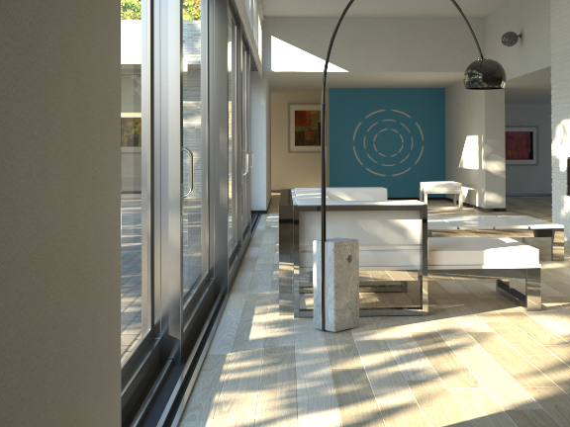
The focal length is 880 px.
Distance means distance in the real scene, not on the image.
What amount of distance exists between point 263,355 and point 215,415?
0.94 m

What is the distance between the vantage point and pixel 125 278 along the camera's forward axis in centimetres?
343

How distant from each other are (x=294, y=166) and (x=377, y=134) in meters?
4.21

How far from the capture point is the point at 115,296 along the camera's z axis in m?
2.06

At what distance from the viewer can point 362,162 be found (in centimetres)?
1700

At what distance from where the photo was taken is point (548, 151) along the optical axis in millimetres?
18066

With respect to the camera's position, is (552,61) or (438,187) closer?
(552,61)

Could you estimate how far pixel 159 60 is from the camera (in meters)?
4.01

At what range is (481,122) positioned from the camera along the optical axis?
13.8m

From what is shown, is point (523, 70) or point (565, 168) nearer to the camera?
point (565, 168)

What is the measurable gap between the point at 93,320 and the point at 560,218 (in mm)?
8212

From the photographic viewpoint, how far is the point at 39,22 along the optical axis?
55.2 inches

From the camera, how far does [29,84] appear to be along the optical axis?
1.36m

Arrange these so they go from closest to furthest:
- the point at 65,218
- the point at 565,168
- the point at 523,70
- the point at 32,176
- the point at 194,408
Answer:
the point at 32,176, the point at 65,218, the point at 194,408, the point at 565,168, the point at 523,70

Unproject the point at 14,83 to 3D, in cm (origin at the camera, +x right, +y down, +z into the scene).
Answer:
(-39, -19, 128)

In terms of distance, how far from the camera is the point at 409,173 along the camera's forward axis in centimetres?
1701

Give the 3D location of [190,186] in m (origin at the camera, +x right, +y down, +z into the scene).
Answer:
(-0.43, -0.13, 4.09)

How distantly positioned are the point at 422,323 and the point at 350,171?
12243mm

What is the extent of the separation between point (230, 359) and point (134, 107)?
4.18 ft

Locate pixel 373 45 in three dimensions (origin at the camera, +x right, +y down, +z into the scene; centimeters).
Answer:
(137, -261, 1345)

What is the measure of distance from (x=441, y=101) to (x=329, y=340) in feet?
42.9

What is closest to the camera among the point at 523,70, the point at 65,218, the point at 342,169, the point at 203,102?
the point at 65,218

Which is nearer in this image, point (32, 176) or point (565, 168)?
point (32, 176)
